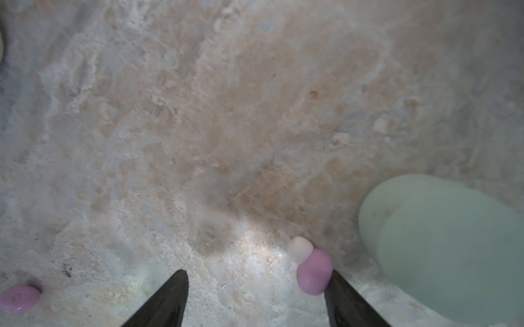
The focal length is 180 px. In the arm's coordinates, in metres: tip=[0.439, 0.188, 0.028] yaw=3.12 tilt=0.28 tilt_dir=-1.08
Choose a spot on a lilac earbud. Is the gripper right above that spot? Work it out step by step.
Lilac earbud: at (315, 271)
Going straight down, the gripper lands at: (257, 265)
Gap right in the picture ≈ 0.030 m
Gap up in the picture ≈ 0.008 m (measured in the arm's xy plane; from this camera angle, the point appears below the landing spot)
Picture right, in the arm's axes = (cos(yaw), sin(yaw)) = (cos(3.12), sin(3.12)) = (-1.000, 0.022)
Picture up, in the arm's axes = (-sin(yaw), cos(yaw)) = (-0.022, -1.000)
Move = gap right × picture right + gap up × picture up = 0.030 × (-1.000, 0.022) + 0.008 × (-0.022, -1.000) = (-0.030, -0.007) m
Target = tip + move = (0.439, 0.188) + (-0.030, -0.007) = (0.409, 0.181) m
Distance to move = √((-0.030)² + (-0.007)²) = 0.031 m
Lined up (within 0.02 m)? 0.031 ≥ 0.02, so no
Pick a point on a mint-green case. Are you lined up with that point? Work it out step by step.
Mint-green case: at (447, 249)
Going straight down, the gripper lands at: (257, 265)
Gap right in the picture ≈ 0.070 m
Gap up in the picture ≈ 0.033 m
Picture right, in the arm's axes = (cos(yaw), sin(yaw)) = (cos(3.12), sin(3.12)) = (-1.000, 0.022)
Picture up, in the arm's axes = (-sin(yaw), cos(yaw)) = (-0.022, -1.000)
Move = gap right × picture right + gap up × picture up = 0.070 × (-1.000, 0.022) + 0.033 × (-0.022, -1.000) = (-0.071, -0.031) m
Target = tip + move = (0.439, 0.188) + (-0.071, -0.031) = (0.368, 0.157) m
Distance to move = √((-0.071)² + (-0.031)²) = 0.077 m
Lined up (within 0.02 m)? 0.077 ≥ 0.02, so no
